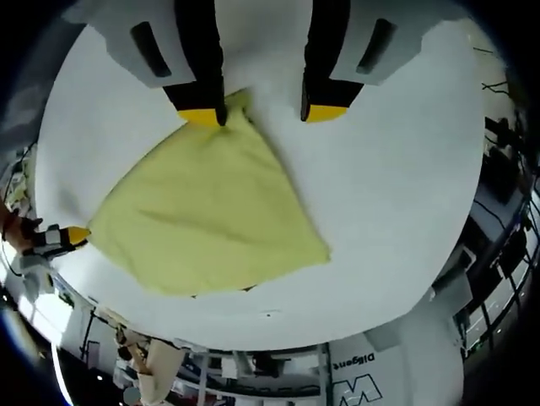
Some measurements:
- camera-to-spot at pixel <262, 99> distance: 115 mm
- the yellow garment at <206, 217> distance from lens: 171 mm
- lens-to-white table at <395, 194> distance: 160 mm
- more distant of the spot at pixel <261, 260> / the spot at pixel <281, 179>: The spot at pixel <261, 260>
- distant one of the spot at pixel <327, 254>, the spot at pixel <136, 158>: The spot at pixel <327, 254>
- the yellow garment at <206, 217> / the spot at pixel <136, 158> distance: 94 mm
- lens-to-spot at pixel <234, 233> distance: 184 mm
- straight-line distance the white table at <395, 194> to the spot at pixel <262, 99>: 167 mm
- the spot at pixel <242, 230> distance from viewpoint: 180 mm
